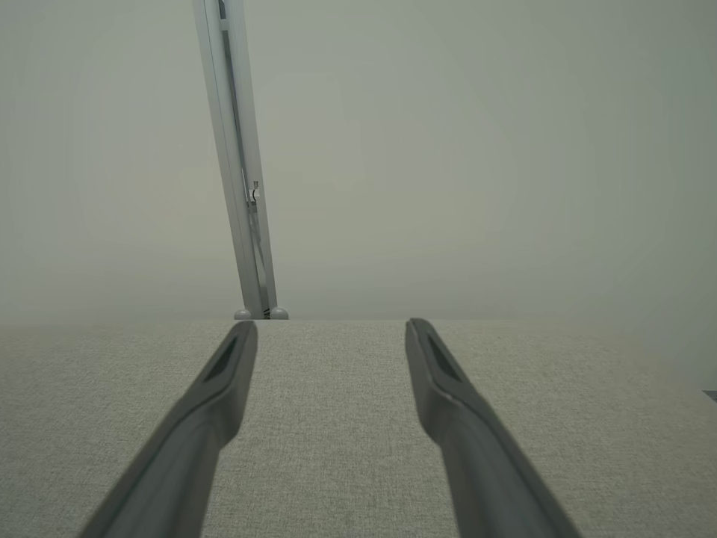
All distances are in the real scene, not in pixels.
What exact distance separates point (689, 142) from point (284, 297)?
2.434ft

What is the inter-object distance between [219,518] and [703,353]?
95.5 centimetres

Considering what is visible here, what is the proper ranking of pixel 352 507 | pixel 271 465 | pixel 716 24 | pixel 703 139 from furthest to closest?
1. pixel 703 139
2. pixel 716 24
3. pixel 271 465
4. pixel 352 507

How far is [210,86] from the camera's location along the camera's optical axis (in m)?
0.616

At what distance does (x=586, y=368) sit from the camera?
373 millimetres

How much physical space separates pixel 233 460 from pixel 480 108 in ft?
2.000

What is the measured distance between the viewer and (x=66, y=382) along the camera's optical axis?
1.064 feet

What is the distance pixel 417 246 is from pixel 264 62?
403mm

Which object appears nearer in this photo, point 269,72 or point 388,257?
point 269,72

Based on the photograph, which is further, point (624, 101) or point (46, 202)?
point (46, 202)

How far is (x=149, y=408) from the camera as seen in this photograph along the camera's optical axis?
11.49 inches

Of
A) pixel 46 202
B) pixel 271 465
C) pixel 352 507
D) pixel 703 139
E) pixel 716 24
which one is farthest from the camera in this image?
pixel 46 202

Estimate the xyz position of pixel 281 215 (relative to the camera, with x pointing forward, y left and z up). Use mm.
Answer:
(701, 147, 101)

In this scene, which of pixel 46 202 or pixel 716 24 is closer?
pixel 716 24

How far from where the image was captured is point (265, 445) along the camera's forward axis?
25.8cm

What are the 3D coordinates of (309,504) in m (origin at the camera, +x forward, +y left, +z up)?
(0.217, 0.030, -0.147)

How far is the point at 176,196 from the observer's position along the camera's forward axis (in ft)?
2.236

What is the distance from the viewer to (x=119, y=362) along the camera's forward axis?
0.362 m

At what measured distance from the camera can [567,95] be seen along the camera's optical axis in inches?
23.97

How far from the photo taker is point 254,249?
2.403 ft

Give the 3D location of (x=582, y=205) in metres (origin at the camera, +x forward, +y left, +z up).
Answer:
(0.670, -0.380, 0.106)

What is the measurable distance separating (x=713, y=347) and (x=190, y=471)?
3.345 ft

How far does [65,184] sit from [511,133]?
81.6cm
